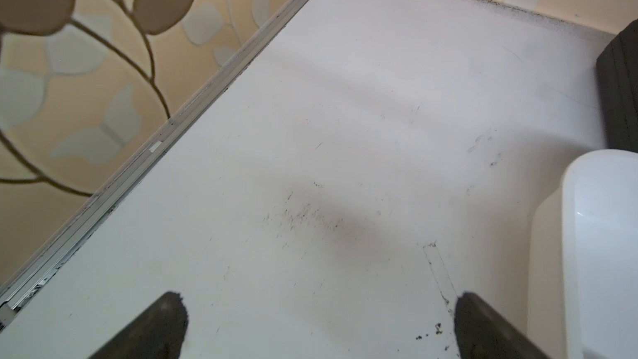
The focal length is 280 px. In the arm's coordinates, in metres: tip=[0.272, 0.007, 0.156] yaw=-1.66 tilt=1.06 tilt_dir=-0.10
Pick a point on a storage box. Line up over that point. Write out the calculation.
Storage box: pixel (635, 247)
Where the gripper would land: (318, 330)
Error right in the image ~ 0.271 m
Error up in the image ~ 0.054 m
Image right, in the arm's axes = (cos(yaw), sin(yaw)) = (cos(-1.66), sin(-1.66)) = (-0.089, -0.996)
Image up, in the arm's axes = (-sin(yaw), cos(yaw)) = (0.996, -0.089)
Move = error right * image right + error up * image up = 0.271 * (-0.089, -0.996) + 0.054 * (0.996, -0.089) = (0.030, -0.275) m
Target = tip + move = (0.272, 0.007) + (0.030, -0.275) = (0.302, -0.268) m
Length of the move = sqrt(0.030**2 + (-0.275)**2) = 0.277 m
Lined up before moving (within 0.02 m)? 0.277 >= 0.02, so no
